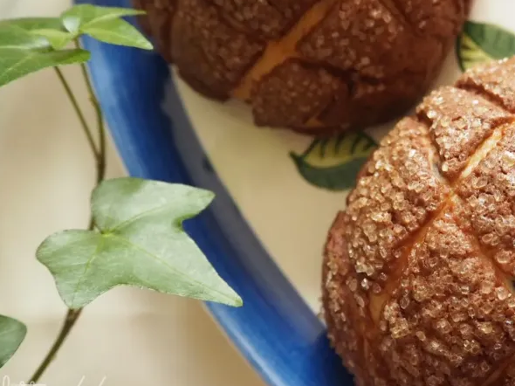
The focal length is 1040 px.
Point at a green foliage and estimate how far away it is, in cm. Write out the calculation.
Position in the image: (134, 245)
Opposite edges: (37, 252), (194, 244)
Size in pixels = sqrt((194 - 37)^2 + (252 - 244)^2) = 157 px
True size ≈ 3.4 cm
Depth = focal length * true size / size in pixels = 1040 * 3.4 / 157 = 22.5 cm
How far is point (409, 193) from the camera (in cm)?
23.6
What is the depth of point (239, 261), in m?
0.28
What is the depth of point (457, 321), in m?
0.23
